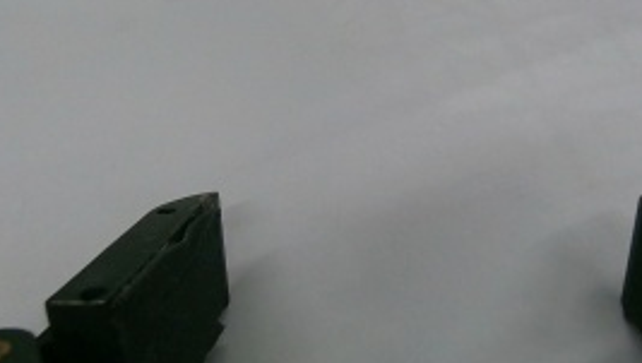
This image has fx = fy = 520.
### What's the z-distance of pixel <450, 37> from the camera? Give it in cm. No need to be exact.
About 14 cm

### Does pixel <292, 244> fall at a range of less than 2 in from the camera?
No

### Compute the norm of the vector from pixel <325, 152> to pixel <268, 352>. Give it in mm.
About 48 mm

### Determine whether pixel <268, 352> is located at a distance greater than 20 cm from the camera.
No

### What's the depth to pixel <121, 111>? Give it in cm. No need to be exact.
About 14 cm

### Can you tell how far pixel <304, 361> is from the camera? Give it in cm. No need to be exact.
About 10 cm

